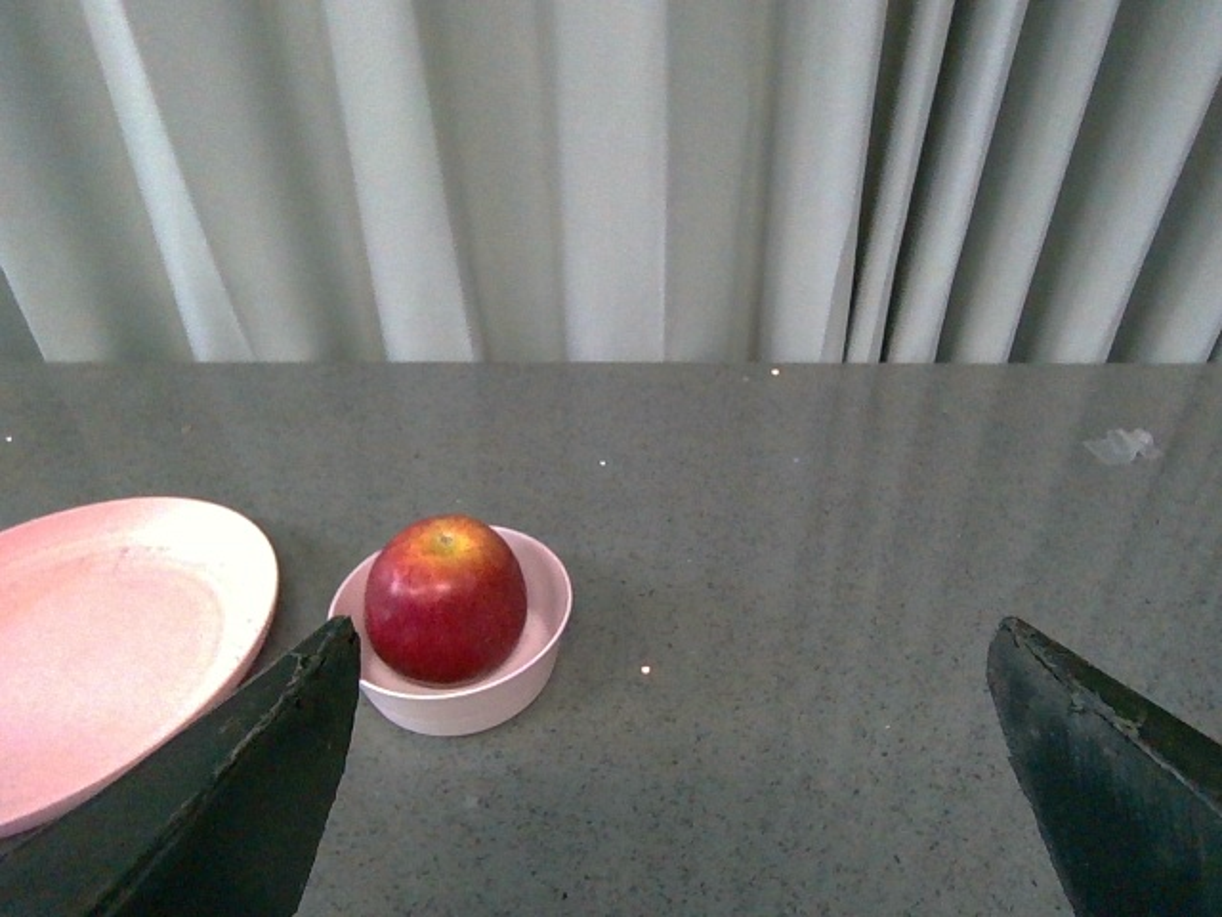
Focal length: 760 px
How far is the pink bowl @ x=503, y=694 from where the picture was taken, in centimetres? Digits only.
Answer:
36
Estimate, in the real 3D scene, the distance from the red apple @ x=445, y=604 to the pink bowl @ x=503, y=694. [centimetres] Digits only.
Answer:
5
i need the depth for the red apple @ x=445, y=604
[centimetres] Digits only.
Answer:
34
